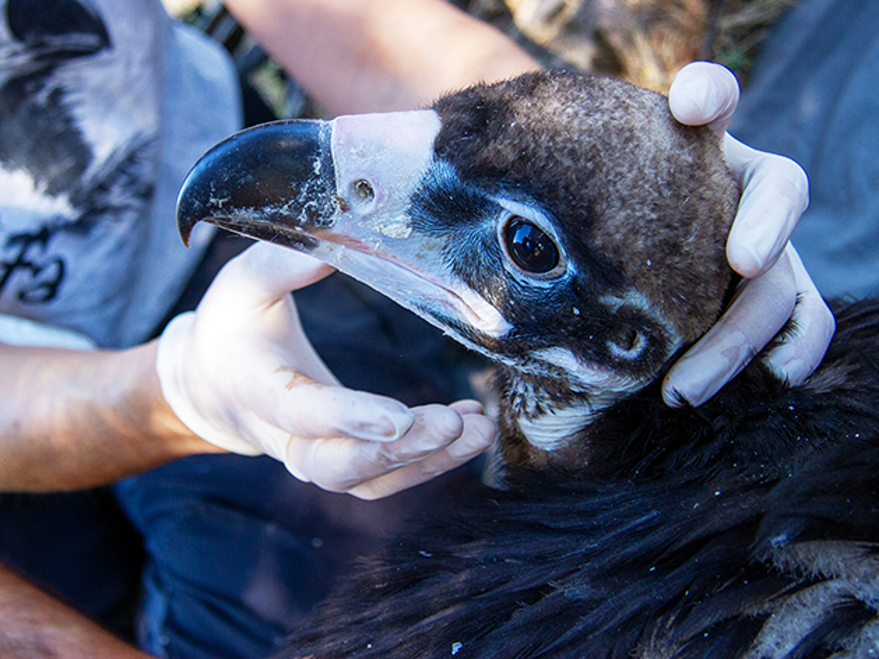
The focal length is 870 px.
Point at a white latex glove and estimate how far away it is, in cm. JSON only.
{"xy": [752, 256], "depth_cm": 24.5}
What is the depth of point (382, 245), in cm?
26.5
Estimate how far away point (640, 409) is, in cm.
27.5
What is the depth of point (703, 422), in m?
0.263
